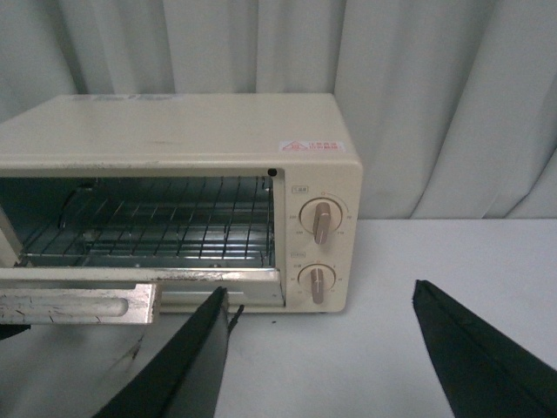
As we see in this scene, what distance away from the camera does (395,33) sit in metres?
0.390

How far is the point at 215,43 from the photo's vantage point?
0.398m

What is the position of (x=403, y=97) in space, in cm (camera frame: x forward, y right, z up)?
(44.2, 15.9, 14.8)

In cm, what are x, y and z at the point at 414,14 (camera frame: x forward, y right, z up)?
(38.4, 15.2, 22.2)

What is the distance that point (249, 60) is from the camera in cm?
42.2

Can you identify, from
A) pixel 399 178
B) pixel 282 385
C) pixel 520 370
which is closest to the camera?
pixel 520 370

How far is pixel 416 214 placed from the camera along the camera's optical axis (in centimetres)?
56.0

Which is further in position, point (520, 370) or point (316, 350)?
point (316, 350)

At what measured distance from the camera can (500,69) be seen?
0.395 meters

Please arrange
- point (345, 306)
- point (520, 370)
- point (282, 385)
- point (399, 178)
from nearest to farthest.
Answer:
1. point (520, 370)
2. point (282, 385)
3. point (345, 306)
4. point (399, 178)

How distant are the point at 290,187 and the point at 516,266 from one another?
1.261ft

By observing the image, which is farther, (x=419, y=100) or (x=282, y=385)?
(x=419, y=100)

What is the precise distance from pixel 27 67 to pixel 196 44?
0.207 metres

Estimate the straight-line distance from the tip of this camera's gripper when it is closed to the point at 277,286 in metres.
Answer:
0.256

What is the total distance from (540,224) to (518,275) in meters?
0.151

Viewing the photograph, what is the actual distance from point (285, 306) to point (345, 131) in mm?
194

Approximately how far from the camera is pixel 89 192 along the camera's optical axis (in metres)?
0.453

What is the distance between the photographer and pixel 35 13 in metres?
0.385

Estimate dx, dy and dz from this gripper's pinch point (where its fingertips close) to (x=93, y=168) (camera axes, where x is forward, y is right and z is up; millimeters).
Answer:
(174, -156, 58)

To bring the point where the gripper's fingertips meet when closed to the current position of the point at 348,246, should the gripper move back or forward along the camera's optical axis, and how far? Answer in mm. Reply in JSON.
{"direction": "forward", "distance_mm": 221}

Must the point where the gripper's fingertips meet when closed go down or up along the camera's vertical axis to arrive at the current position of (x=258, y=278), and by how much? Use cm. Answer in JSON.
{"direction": "down", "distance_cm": 4.1}

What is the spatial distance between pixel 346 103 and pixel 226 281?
0.271m

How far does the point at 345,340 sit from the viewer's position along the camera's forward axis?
1.227 feet

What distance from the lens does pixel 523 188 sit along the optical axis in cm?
52.7

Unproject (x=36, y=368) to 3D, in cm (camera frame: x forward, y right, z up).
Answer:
(34.5, -24.4, -15.7)

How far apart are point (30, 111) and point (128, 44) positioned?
0.438 feet

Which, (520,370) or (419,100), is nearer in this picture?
(520,370)
